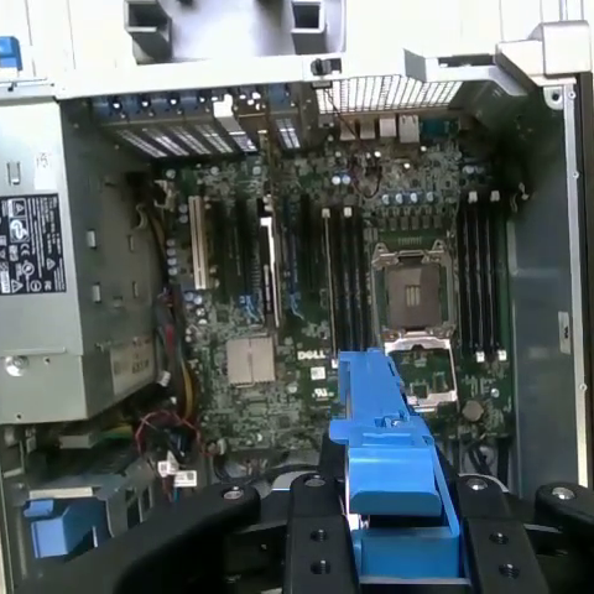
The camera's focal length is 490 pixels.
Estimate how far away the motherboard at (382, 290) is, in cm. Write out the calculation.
Real size ≈ 31.3 cm
Edge pixels: (180, 302), (507, 283)
Apparent size = sqrt((507 - 180)^2 + (302 - 283)^2) = 328 px
Distance from the camera = focal length * real size / apparent size = 490 * 31.3 / 328 = 46.8 cm
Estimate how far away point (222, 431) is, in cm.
48.0
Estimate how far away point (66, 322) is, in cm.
32.5
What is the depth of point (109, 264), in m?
0.373
